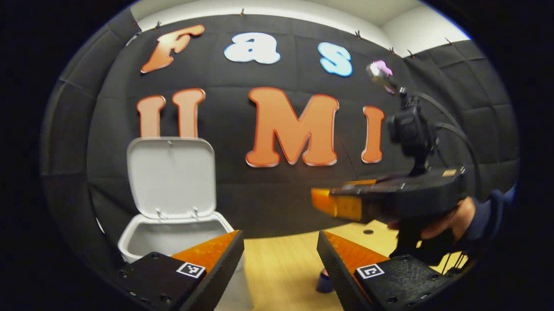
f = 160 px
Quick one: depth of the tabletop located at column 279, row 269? It's 45.2 cm away.
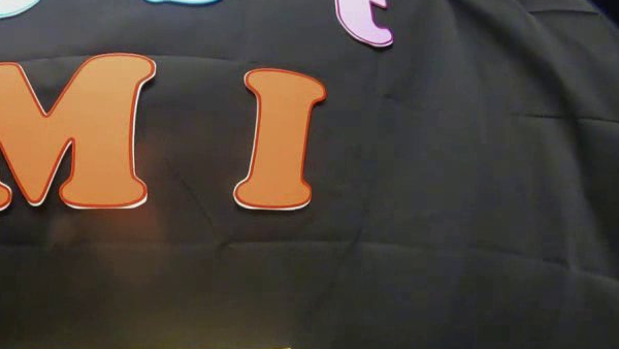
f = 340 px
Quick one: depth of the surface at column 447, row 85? It's 75.1 cm away.
